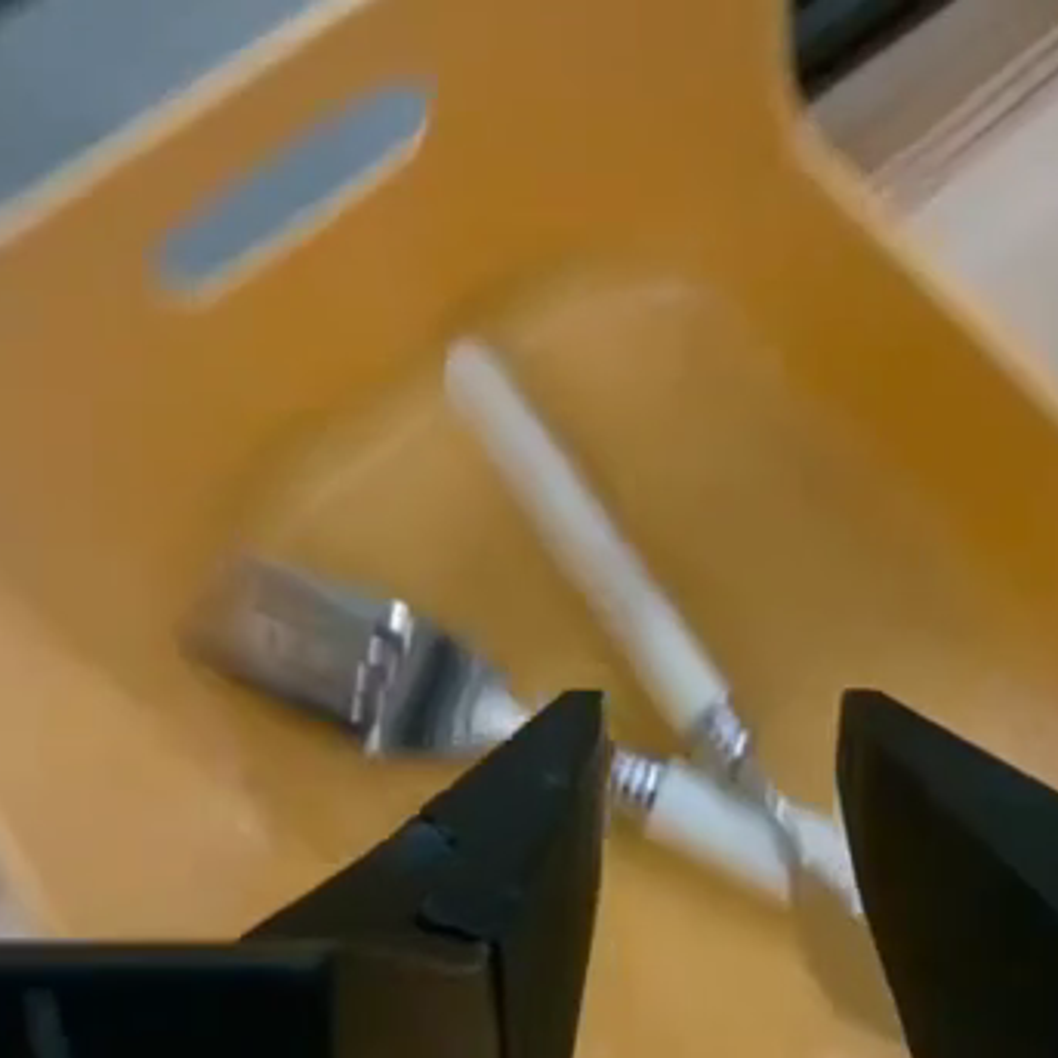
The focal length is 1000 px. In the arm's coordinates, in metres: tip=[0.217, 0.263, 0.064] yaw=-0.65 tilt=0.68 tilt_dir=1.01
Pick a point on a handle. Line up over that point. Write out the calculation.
Handle: pixel (596, 556)
Spot straight below the gripper: (731, 795)
Offset right in the picture ≈ -0.023 m
Offset up in the picture ≈ 0.042 m
Picture right, in the arm's axes = (cos(yaw), sin(yaw)) = (cos(-0.65), sin(-0.65)) = (0.796, -0.605)
Picture up, in the arm's axes = (-sin(yaw), cos(yaw)) = (0.605, 0.796)
Move = offset right × picture right + offset up × picture up = -0.023 × (0.796, -0.605) + 0.042 × (0.605, 0.796) = (0.007, 0.047) m
Goal = tip + move = (0.217, 0.263) + (0.007, 0.047) = (0.224, 0.310) m
Length of the move = √(0.007² + 0.047²) = 0.048 m
Lined up before the move (within 0.02 m)? 0.048 ≥ 0.02, so no
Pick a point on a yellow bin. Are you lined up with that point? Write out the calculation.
Yellow bin: pixel (112, 427)
Spot straight below the gripper: (731, 795)
Offset right in the picture ≈ -0.092 m
Offset up in the picture ≈ 0.051 m
Picture right, in the arm's axes = (cos(yaw), sin(yaw)) = (cos(-0.65), sin(-0.65)) = (0.796, -0.605)
Picture up, in the arm's axes = (-sin(yaw), cos(yaw)) = (0.605, 0.796)
Move = offset right × picture right + offset up × picture up = -0.092 × (0.796, -0.605) + 0.051 × (0.605, 0.796) = (-0.042, 0.096) m
Goal = tip + move = (0.217, 0.263) + (-0.042, 0.096) = (0.175, 0.359) m
Length of the move = √((-0.042)² + 0.096²) = 0.105 m
Lined up (within 0.02 m)? 0.105 ≥ 0.02, so no
